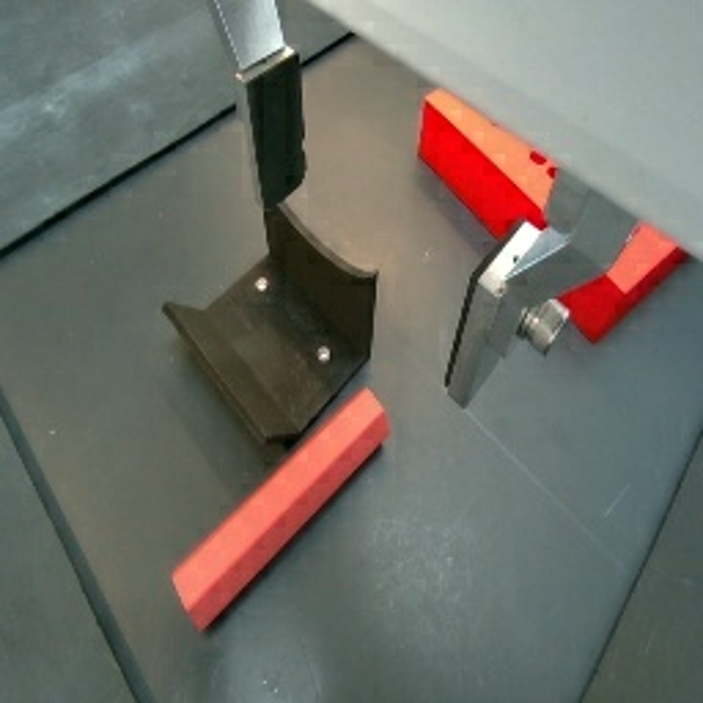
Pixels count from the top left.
So how far away from us is pixel [111, 122] in this picture?
Answer: Close to 42.4 cm.
Estimate depth: pixel [322, 564].
Answer: 27.5 cm.
Of pixel [427, 152] and pixel [322, 314], which has the smaller depth?
Answer: Pixel [322, 314] is nearer the lens.
How much distance lies between pixel [600, 383] and pixel [111, 122], point to point?
Answer: The distance is about 48.3 cm.
What's the distance from my viewpoint to pixel [111, 303]?
Answer: 36.7 cm.
distance from camera to pixel [600, 383]?
Answer: The camera is 33.7 cm from pixel [600, 383].
Pixel [322, 314] and pixel [111, 303]: distance?
Answer: About 18.3 cm.
does the camera sit more than 20 cm from pixel [328, 405]
(Y/N)
Answer: Y.
